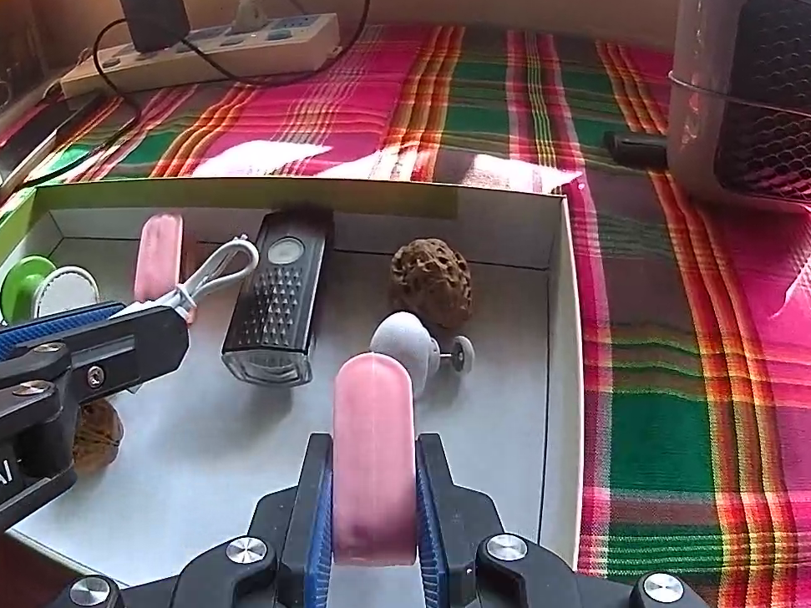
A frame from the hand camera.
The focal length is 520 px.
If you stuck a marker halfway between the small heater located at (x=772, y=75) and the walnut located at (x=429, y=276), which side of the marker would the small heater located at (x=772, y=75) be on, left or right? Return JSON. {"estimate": "right"}
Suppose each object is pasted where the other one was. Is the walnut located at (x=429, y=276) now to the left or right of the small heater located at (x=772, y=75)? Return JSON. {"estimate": "right"}
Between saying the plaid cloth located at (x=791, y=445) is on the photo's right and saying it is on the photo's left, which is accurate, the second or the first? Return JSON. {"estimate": "the first"}
